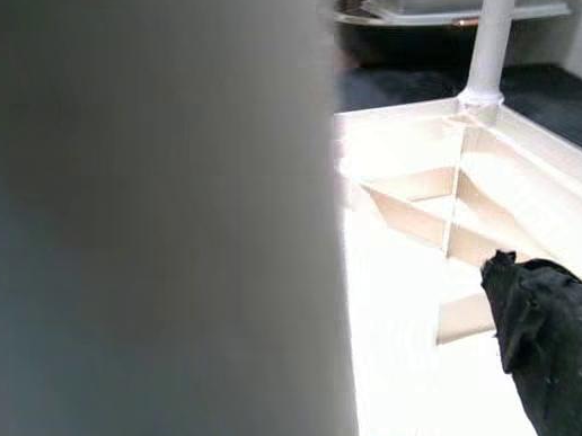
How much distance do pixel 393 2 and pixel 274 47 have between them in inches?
27.55

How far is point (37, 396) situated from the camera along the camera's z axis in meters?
0.050

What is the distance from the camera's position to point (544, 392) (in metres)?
0.074

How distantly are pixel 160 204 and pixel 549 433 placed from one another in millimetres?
69

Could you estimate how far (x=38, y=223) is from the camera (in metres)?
0.041

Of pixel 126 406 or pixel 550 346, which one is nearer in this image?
pixel 126 406

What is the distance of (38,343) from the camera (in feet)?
0.153

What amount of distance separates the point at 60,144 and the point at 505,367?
8.0cm

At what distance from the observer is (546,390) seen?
7.4 centimetres

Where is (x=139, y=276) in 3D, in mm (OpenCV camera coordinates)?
(-15, 6, 45)

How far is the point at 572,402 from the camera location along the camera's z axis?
0.068 meters

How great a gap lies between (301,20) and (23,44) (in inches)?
0.95

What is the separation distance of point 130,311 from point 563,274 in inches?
3.06

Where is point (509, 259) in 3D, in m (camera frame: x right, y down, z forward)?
(0.046, 0.009, 0.096)

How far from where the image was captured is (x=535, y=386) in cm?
7.6

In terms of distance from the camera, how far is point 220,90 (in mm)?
41

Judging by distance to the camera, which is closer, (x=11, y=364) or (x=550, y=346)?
(x=11, y=364)

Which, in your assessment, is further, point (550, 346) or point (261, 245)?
point (550, 346)

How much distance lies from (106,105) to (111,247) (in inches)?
0.51

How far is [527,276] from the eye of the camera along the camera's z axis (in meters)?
0.084

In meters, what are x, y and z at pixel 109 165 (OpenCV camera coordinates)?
(-0.016, -0.005, 0.041)
